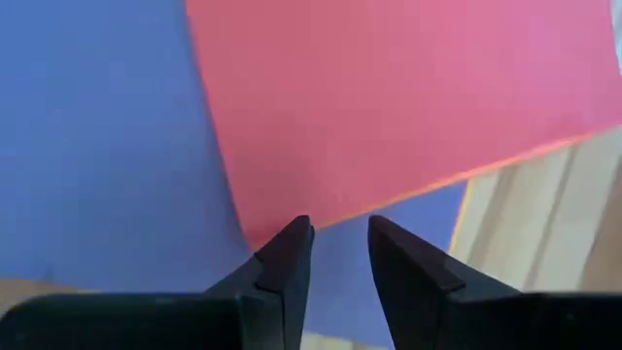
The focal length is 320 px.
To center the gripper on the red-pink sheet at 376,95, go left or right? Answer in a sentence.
Relative to my fingers, the red-pink sheet at 376,95 is on my right.
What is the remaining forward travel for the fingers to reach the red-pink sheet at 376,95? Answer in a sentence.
The along-axis distance from the fingertips to the red-pink sheet at 376,95 works out to 0.029 metres.
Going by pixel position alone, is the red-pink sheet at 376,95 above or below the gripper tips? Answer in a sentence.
In the shot, the red-pink sheet at 376,95 is above the gripper tips.
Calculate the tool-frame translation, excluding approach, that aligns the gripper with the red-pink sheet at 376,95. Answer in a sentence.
The sideways and vertical offset from the gripper's axis to the red-pink sheet at 376,95 is 0.014 metres right and 0.044 metres up.
